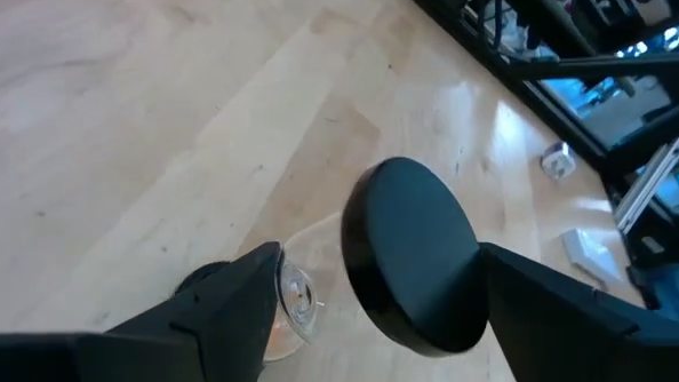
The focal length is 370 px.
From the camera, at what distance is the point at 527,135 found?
46.6cm

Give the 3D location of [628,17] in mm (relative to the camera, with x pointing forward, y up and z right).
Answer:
(178, 84, 141)

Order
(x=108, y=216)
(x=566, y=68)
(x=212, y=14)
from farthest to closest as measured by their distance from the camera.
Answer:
(x=566, y=68) > (x=212, y=14) > (x=108, y=216)

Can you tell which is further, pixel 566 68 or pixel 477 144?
pixel 566 68

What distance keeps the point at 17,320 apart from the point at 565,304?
0.15 meters

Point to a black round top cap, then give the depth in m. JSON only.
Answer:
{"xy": [414, 255], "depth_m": 0.086}

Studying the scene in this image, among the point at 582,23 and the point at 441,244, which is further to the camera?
the point at 582,23

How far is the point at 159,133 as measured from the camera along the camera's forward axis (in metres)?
0.17

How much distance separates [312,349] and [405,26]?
1.200 ft

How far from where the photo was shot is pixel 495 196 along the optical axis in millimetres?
336

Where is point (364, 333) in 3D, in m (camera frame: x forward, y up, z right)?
(0.184, -0.071, 0.012)

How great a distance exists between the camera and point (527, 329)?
0.08m

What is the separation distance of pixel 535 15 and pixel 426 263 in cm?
87.5

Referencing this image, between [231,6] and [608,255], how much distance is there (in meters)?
0.42

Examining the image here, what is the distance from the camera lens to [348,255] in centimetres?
8.2

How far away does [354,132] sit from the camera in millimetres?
262

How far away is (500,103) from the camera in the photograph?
0.47m

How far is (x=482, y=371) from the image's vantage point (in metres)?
0.22
